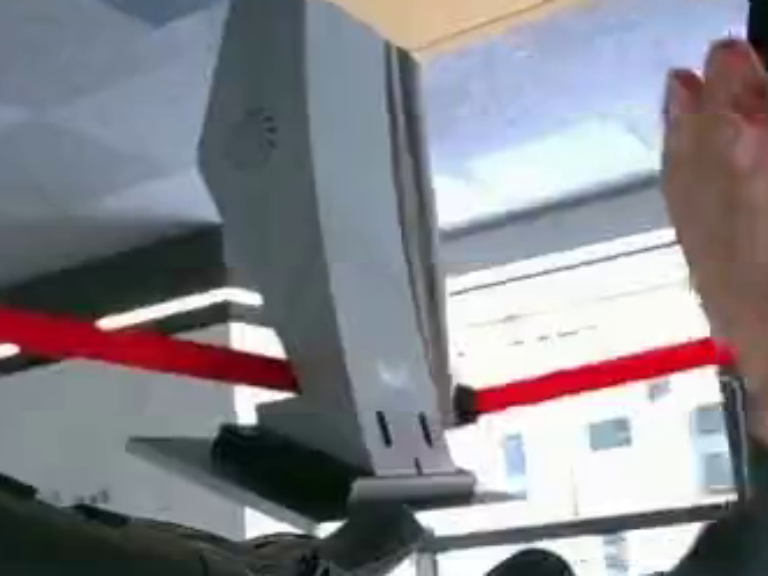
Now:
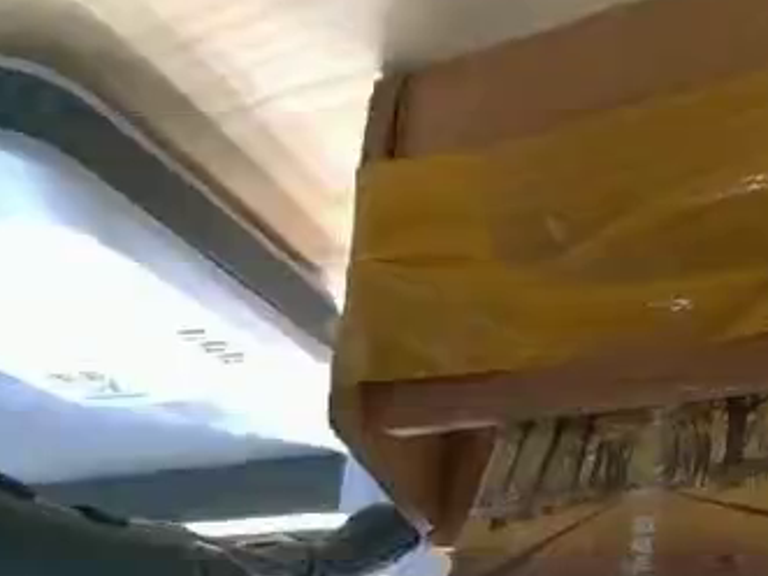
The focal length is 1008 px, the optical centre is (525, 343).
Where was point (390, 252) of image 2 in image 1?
out of view
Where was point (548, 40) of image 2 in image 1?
out of view
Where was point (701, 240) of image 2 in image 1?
out of view
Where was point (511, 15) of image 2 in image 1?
out of view
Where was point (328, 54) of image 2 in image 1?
out of view
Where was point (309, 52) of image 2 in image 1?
out of view
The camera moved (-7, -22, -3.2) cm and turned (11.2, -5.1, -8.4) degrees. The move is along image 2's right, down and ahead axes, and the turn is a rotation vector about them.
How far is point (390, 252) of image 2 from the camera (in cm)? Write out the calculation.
In image 1: out of view, so can't triangulate
Depth by eye ≈ 17.4 cm
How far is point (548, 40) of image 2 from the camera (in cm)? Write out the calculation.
In image 1: out of view, so can't triangulate
Depth by eye ≈ 17.9 cm
